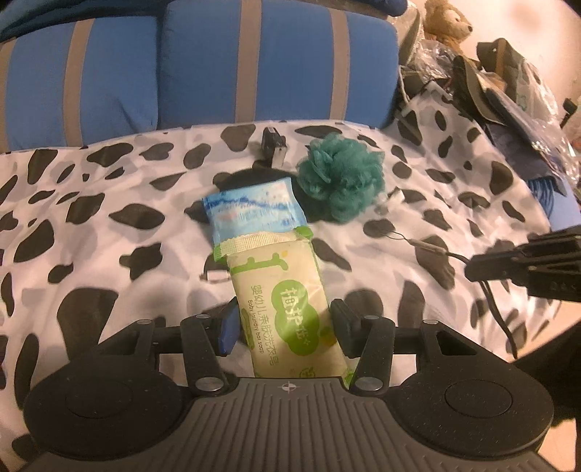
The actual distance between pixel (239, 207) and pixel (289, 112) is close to 13.7 in.
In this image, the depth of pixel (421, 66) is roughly 22.1 in.
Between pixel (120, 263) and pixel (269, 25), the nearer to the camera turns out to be pixel (120, 263).
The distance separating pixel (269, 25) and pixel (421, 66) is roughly 16.7 in.
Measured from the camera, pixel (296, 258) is 5.9 in away.
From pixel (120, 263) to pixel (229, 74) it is 17.1 in.
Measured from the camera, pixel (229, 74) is 18.8 in away.
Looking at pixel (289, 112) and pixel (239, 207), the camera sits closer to pixel (239, 207).
